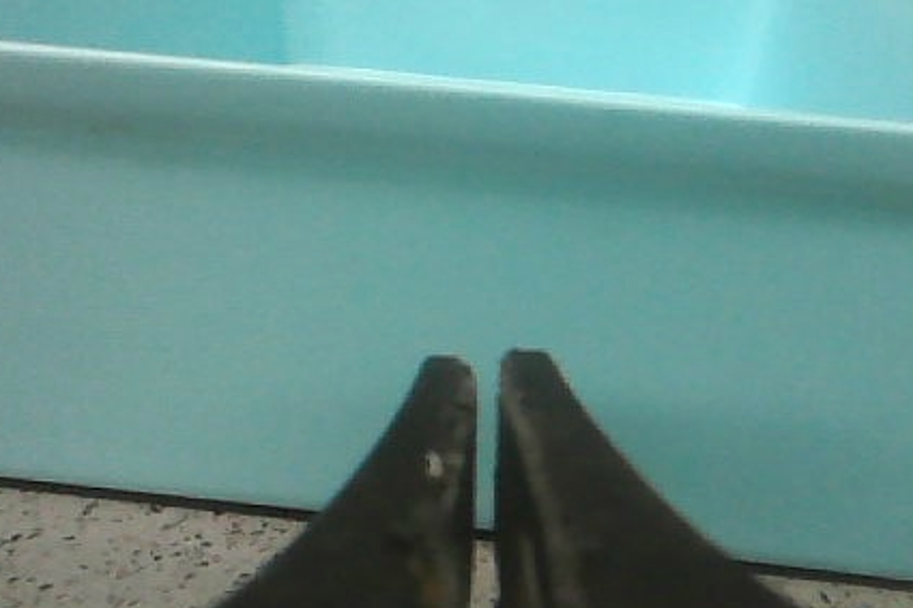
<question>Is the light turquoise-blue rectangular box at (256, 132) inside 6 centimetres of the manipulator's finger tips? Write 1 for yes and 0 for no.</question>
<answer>0</answer>
